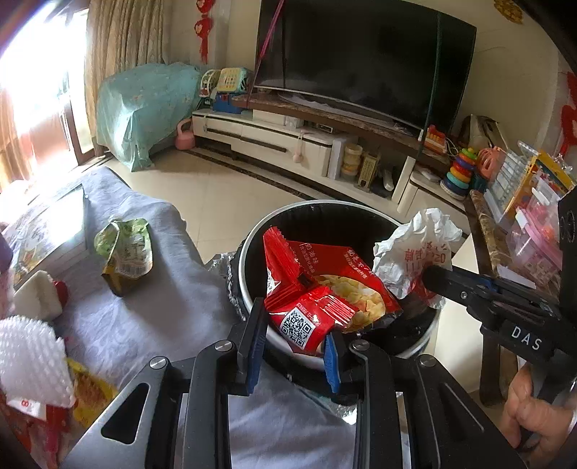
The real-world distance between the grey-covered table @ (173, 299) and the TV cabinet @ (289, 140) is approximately 1029 millimeters.
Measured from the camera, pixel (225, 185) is 1165 millimeters away.
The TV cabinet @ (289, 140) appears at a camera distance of 1029 millimeters.
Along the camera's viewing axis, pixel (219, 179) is 1195 millimeters out.
